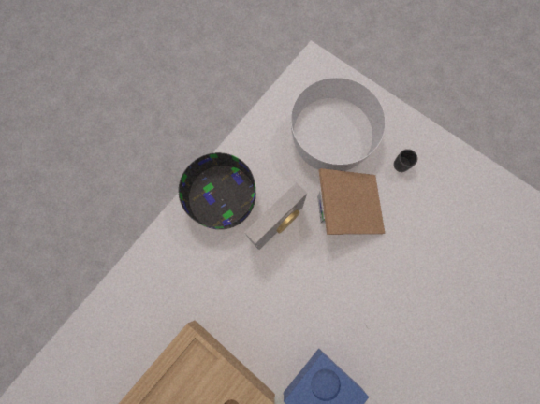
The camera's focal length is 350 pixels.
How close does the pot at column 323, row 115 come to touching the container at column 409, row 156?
~4.2 centimeters
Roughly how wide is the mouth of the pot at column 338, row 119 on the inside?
~15.7 centimeters
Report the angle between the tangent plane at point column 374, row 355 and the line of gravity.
~90 degrees
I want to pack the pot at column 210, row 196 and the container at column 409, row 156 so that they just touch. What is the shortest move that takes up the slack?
~25.1 centimeters
